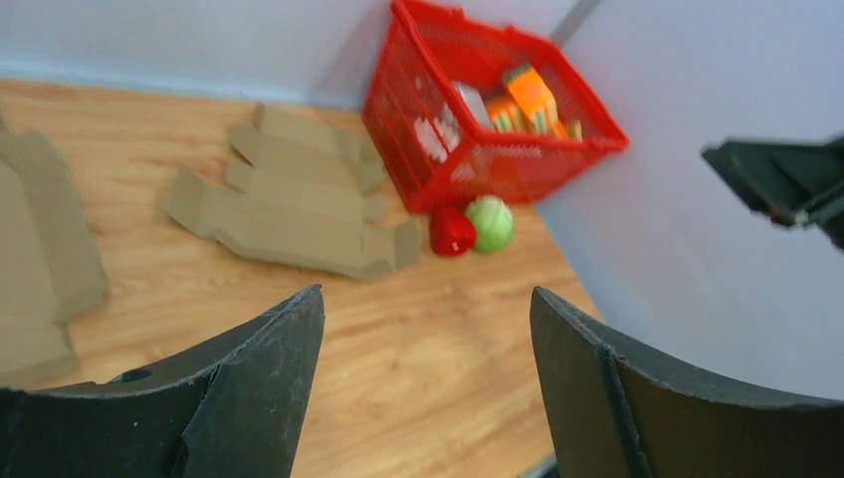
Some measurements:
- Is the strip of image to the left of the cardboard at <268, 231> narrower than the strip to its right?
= yes
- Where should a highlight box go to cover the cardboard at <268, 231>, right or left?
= left
